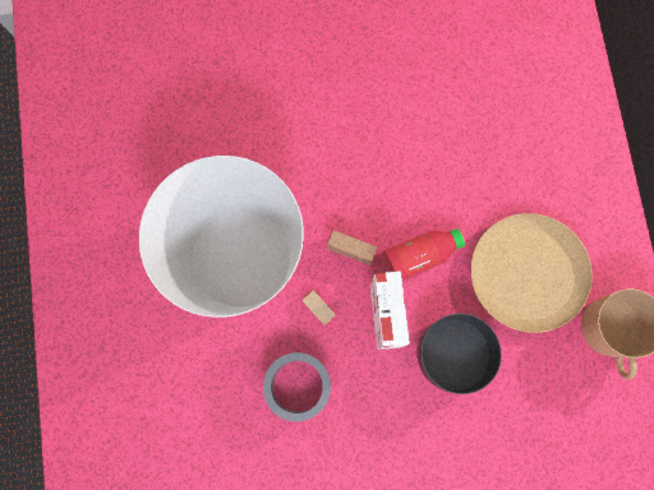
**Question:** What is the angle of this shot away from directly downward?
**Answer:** ~10°

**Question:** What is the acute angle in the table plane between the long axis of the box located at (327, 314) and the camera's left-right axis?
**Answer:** ~48°

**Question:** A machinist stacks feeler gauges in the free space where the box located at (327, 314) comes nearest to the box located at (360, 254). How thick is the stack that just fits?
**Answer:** ~3in

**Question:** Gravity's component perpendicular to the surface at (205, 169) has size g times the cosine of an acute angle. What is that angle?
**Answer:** ~81°

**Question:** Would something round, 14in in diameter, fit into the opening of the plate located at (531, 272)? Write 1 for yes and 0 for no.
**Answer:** 0

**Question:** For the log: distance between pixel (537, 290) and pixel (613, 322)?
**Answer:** ~5in

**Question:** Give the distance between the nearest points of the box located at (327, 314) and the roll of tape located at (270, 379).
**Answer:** ~2in

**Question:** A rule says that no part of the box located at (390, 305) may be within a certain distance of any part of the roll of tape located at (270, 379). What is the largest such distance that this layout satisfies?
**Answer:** ~3in

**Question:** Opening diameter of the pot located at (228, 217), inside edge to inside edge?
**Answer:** ~8in

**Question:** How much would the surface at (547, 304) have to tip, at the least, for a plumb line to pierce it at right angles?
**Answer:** ~0°

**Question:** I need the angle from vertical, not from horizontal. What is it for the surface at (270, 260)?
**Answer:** ~90°

